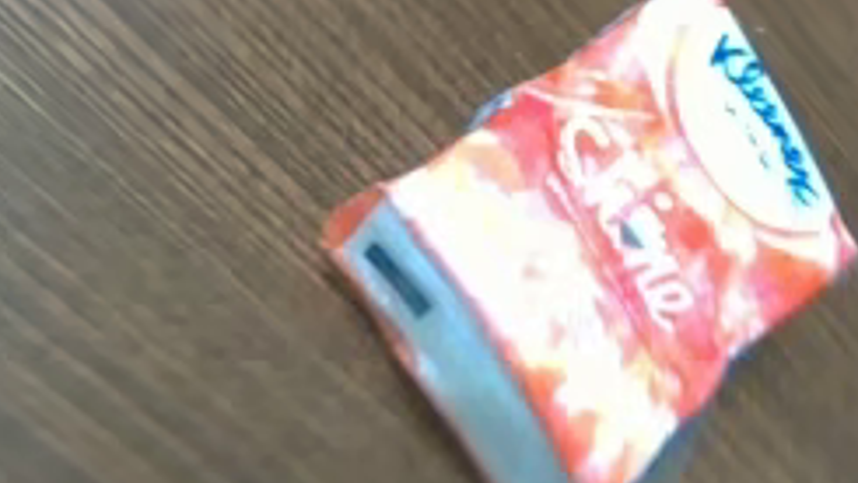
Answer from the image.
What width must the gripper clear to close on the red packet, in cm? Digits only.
7.1
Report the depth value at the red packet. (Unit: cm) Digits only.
16.1
